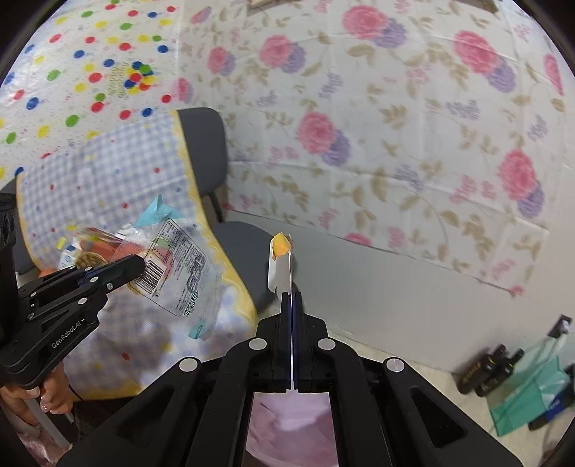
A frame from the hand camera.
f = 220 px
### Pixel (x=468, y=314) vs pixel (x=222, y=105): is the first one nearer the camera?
Yes.

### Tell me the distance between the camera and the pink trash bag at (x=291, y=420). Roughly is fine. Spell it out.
Forty-six centimetres.

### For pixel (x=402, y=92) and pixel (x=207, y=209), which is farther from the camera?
Pixel (x=207, y=209).

